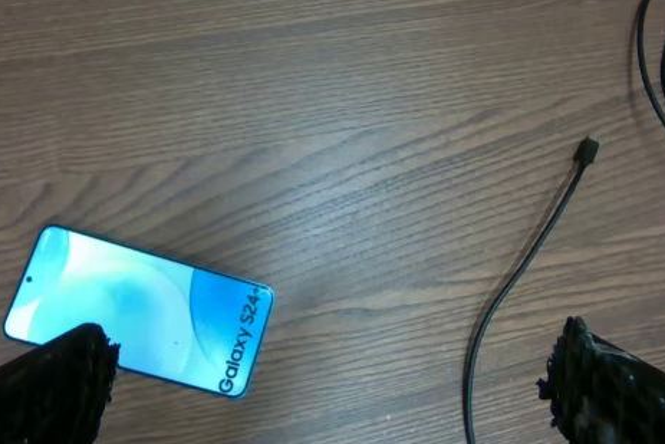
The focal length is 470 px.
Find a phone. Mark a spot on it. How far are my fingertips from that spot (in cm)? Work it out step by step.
Where the fingertips would meet: at (334, 351), depth ≈ 9.5 cm
Phone: at (183, 313), depth ≈ 30.5 cm
Ahead = object depth − fingertip depth = 30.5 − 9.5 = 21.0 cm
Right of the fingertips ≈ -10.1 cm
Down from the fingertips ≈ 5.0 cm
Total distance = √(ahead² + right² + down²) = √(21.0² + (-10.1)² + 5.0²) = 23.8 cm
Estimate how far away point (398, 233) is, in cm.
34.6
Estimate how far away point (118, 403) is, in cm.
29.9
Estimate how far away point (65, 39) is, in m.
0.33
